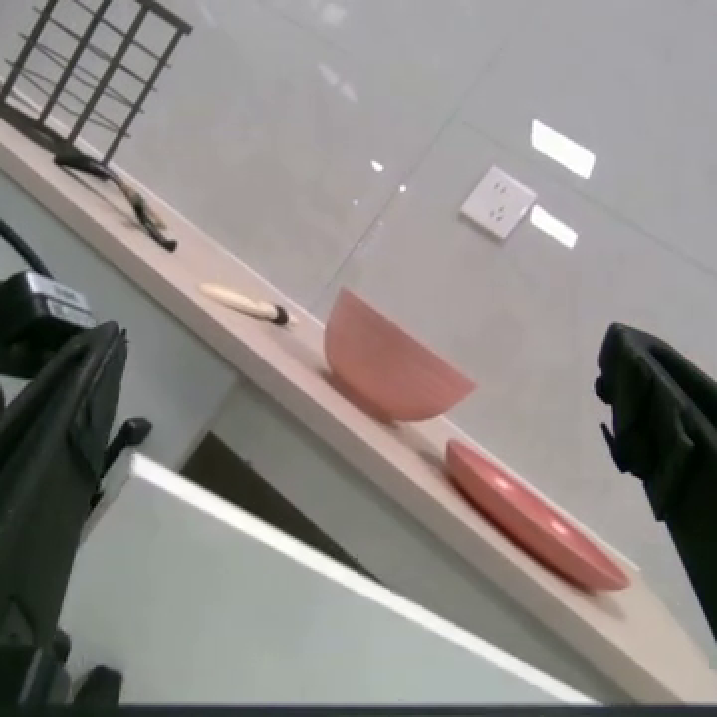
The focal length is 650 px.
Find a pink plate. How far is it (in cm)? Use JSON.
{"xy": [514, 508], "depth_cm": 43.4}
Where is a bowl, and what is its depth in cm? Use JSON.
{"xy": [395, 379], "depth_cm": 50.0}
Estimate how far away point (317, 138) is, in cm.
107.5
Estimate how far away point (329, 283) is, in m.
1.056
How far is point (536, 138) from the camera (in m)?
0.944
